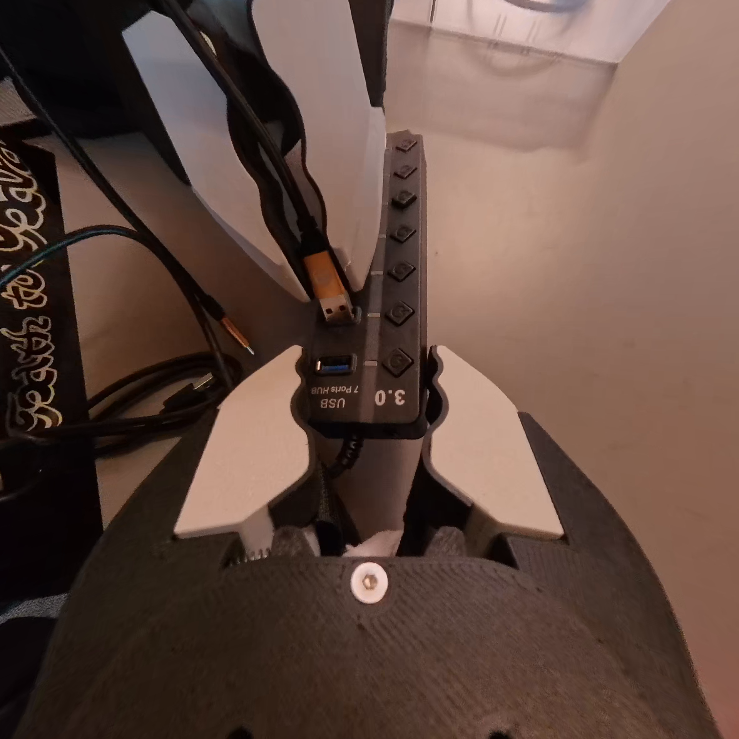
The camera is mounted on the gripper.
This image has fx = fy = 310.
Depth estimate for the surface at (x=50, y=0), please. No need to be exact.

Approximately 6 inches.

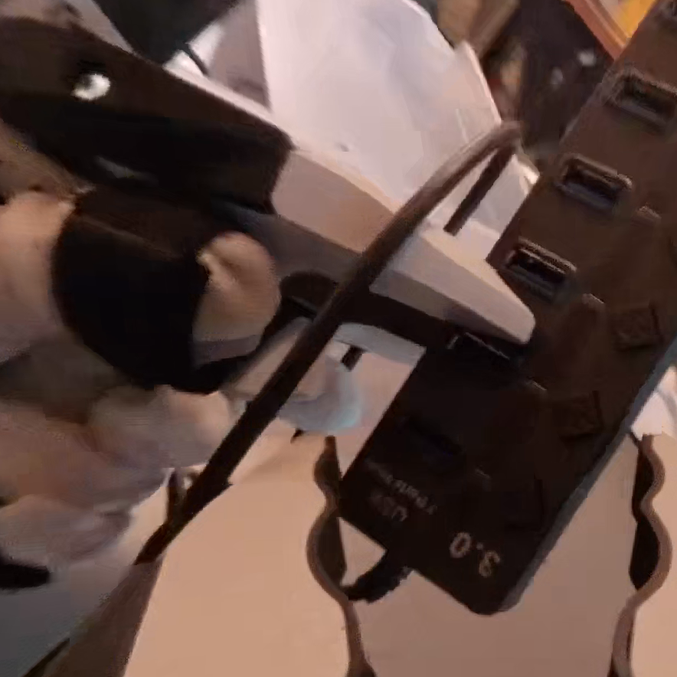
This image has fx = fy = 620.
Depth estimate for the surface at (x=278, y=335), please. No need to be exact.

Approximately 6 inches.

